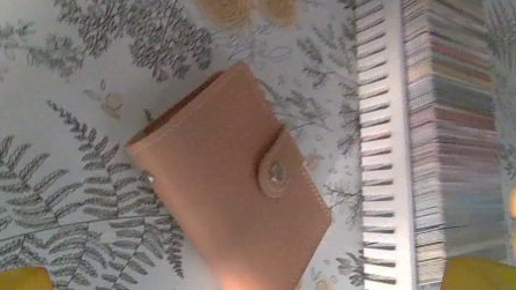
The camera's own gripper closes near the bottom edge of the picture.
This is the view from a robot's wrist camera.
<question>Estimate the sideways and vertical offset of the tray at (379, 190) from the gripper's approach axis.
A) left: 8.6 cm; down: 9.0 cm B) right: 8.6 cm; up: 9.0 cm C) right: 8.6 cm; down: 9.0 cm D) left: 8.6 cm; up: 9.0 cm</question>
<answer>C</answer>
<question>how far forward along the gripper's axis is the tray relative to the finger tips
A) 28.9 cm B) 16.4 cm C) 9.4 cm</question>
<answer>B</answer>
